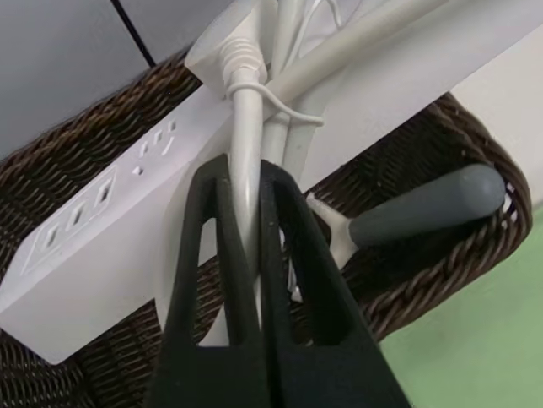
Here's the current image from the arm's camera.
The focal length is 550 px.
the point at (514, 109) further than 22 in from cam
no
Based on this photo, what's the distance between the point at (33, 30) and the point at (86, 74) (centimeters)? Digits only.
4.6
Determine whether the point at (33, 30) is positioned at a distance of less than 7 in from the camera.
no
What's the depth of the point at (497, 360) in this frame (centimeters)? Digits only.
31.7
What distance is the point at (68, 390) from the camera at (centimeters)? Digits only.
32.4
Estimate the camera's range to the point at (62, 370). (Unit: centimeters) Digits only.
33.0
